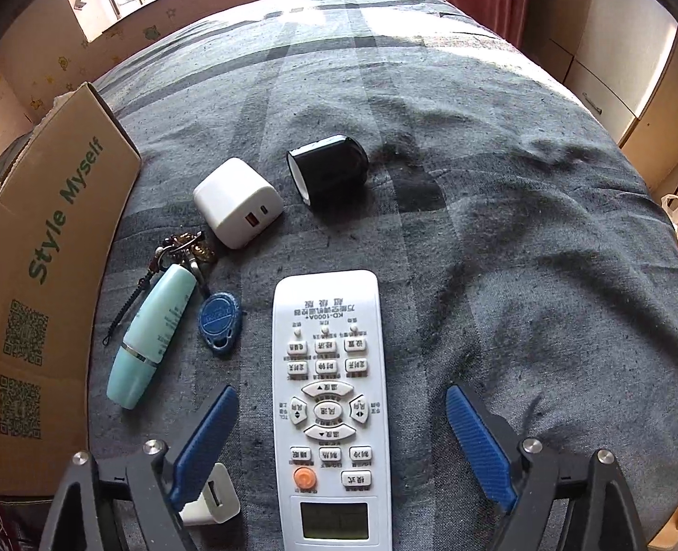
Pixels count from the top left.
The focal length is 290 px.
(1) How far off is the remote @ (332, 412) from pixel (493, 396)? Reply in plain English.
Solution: Close to 7.1 centimetres.
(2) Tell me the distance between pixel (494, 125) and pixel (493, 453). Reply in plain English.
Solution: Roughly 22.4 centimetres in a straight line.
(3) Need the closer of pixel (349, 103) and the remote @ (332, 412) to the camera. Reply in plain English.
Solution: The remote @ (332, 412) is nearer the lens.
